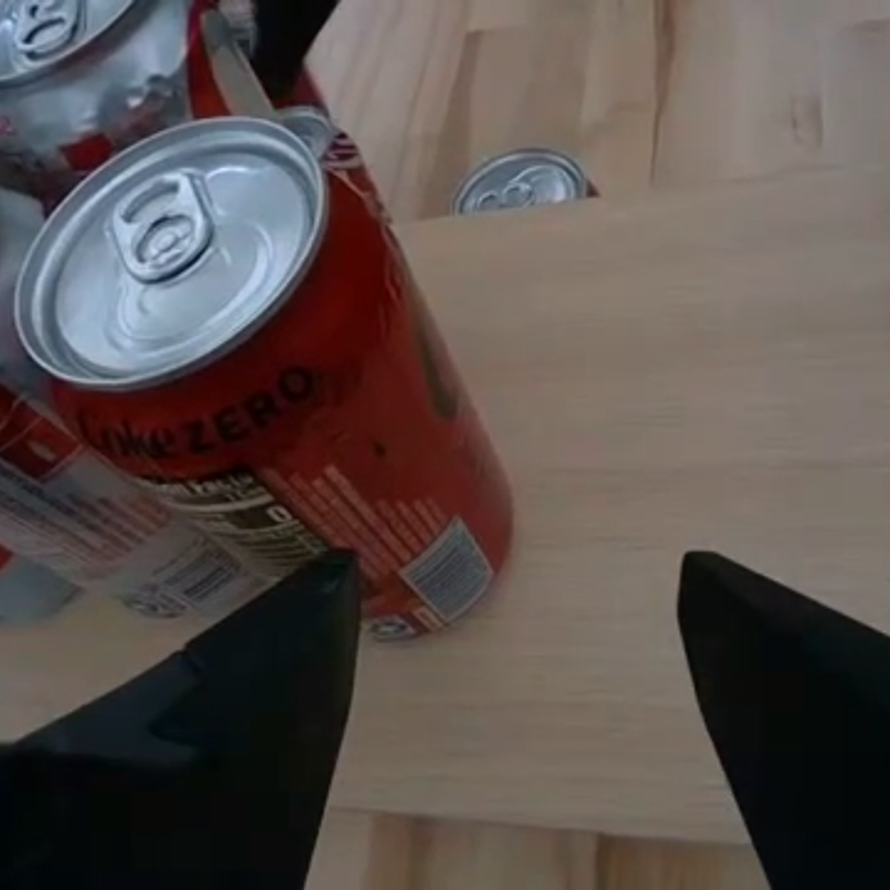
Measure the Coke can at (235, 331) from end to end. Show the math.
True size ~ 12.2 cm
Edges: (85, 181), (489, 585)
Apparent size = sqrt((489 - 85)**2 + (585 - 181)**2) = 571 px
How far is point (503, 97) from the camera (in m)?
0.53
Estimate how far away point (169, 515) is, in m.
0.18
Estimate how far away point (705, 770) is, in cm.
18.1
